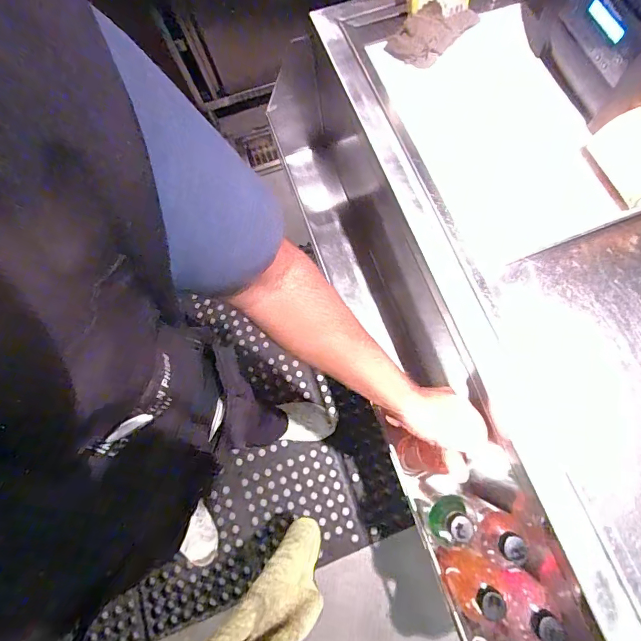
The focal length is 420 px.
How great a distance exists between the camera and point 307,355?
1.469ft

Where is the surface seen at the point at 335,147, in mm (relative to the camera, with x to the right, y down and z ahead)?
(39, -413, 957)

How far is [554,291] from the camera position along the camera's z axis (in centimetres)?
53.2

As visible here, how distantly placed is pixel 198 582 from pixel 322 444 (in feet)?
1.515

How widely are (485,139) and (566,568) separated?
0.652 m

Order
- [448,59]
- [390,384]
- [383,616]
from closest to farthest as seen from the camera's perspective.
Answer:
[390,384] < [448,59] < [383,616]

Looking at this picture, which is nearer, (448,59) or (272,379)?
(448,59)

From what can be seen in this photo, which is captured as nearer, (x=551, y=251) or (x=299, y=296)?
(x=299, y=296)

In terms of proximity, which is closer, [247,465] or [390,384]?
[390,384]

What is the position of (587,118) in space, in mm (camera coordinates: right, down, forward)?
(376, -283, 535)

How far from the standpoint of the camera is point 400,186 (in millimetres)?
573

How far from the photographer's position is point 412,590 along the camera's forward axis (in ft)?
3.802

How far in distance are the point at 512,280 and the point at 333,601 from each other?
1016mm

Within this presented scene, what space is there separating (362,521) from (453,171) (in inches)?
37.39

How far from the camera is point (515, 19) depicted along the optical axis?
0.575m

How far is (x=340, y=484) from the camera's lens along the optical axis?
4.074 feet

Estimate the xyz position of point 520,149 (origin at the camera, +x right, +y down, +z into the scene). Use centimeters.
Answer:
(34.7, -29.8, 67.6)

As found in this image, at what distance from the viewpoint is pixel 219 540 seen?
123.8 cm

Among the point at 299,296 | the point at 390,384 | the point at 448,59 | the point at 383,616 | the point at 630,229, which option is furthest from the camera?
the point at 383,616

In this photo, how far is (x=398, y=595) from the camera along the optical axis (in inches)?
45.75

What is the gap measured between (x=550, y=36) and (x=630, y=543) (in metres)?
0.658

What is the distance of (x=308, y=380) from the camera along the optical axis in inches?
51.81

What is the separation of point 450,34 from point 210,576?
1351mm
